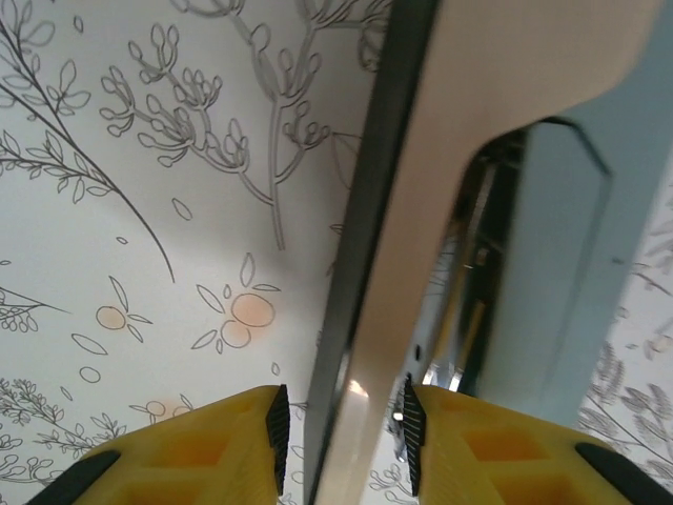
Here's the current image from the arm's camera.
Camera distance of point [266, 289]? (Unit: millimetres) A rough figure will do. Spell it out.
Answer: one hundred twenty millimetres
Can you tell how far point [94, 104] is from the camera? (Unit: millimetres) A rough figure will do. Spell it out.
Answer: one hundred one millimetres
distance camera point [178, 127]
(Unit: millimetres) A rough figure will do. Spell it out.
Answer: one hundred three millimetres
